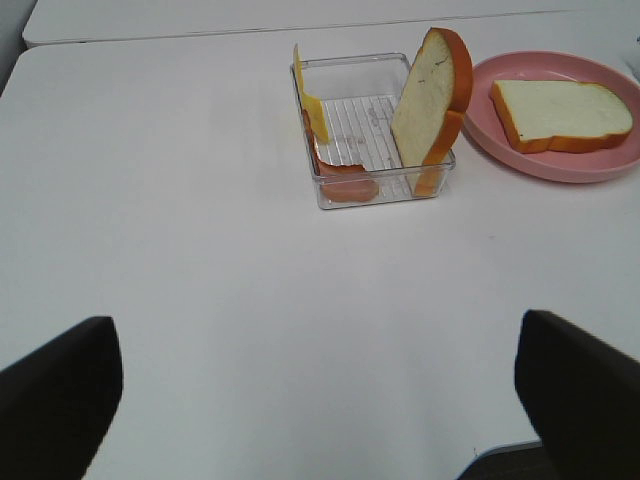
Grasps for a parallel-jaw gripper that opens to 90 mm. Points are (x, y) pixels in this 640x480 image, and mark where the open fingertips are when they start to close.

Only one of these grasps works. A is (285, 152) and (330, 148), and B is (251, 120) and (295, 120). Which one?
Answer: A

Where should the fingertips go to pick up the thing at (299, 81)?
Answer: [[406, 64], [477, 71]]

